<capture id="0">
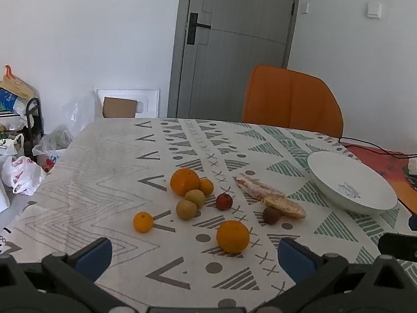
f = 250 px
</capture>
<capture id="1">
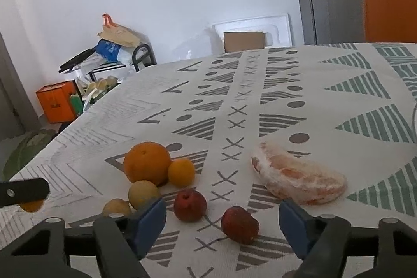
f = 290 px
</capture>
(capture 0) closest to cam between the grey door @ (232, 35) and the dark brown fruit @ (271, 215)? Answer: the dark brown fruit
